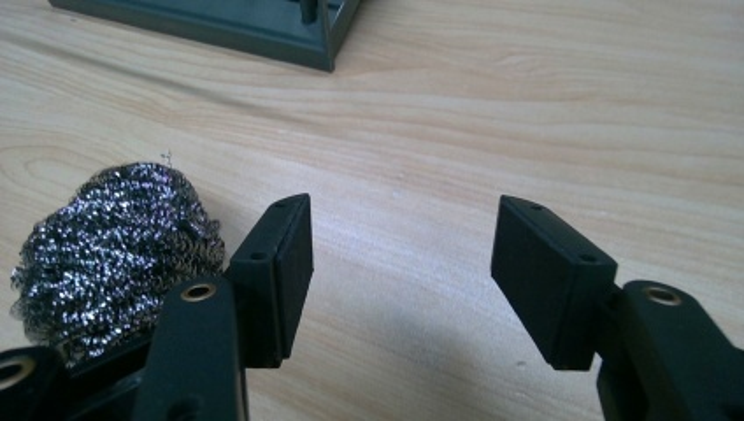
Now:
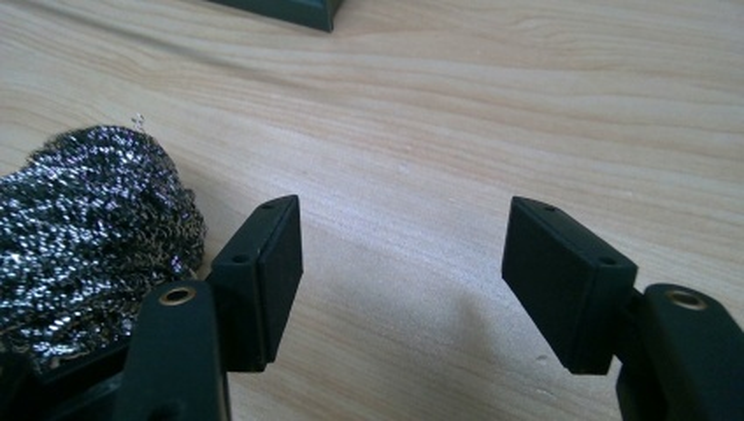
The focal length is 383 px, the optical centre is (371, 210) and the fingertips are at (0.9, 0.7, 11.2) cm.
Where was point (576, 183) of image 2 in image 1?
[554, 204]
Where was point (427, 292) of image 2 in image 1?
[416, 305]
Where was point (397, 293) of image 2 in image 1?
[389, 306]
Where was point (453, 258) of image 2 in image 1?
[441, 274]
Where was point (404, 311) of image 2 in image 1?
[395, 322]
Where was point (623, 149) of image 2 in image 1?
[598, 173]
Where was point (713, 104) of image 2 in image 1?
[681, 129]
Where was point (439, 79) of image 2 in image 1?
[429, 113]
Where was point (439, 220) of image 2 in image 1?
[428, 240]
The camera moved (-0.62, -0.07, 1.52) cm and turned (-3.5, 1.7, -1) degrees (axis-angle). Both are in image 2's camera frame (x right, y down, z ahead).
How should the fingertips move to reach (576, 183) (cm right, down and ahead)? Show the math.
In image 1: (554, 204)
Lens distortion: small
Without the rotation = (554, 204) rotated by (3.5, -1.7, 1) degrees = (541, 184)
Parallax in x = 541 - 576 = -35 px
Pixels from centre = 541 - 371 = 170 px
Depth = (focal length * move right - pixels from centre * move ahead) / parallax = (383 * (-0.62) - 170 * 1.52) / (-35) = (-237.46 - 258.4) / (-35) = -495.86 / (-35) = 14.2 cm
Right of the camera = (x - centre x) * depth / focal length = (576 - 371) * 14.2 / 383 = 7.6 cm
Down from the camera = (y - centre y) * depth / focal length = (183 - 210) * 14.2 / 383 = -1.0 cm
From the fingertips = (right, down, depth) - fingertips = (7.6, -1.0, 14.2) - (0.9, 0.7, 11.2) = (6.7, -1.7, 3.0) cm
Between the fingers? no
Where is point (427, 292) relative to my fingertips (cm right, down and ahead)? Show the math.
In image 1: (416, 305)
Lens distortion: small
Without the rotation = (416, 305) rotated by (3.5, -1.7, 1) degrees = (403, 281)
Parallax in x = 403 - 427 = -24 px
Pixels from centre = 403 - 371 = 32 px
Depth = (focal length * move right - pixels from centre * move ahead) / parallax = (383 * (-0.62) - 32 * 1.52) / (-24) = (-237.46 - 48.64) / (-24) = -286.1 / (-24) = 11.9 cm
Right of the camera = (x - centre x) * depth / focal length = (427 - 371) * 11.9 / 383 = 1.7 cm
Down from the camera = (y - centre y) * depth / focal length = (292 - 210) * 11.9 / 383 = 2.5 cm
From the fingertips = (right, down, depth) - fingertips = (1.7, 2.5, 11.9) - (0.9, 0.7, 11.2) = (0.8, 1.8, 0.7) cm
Between the fingers? no
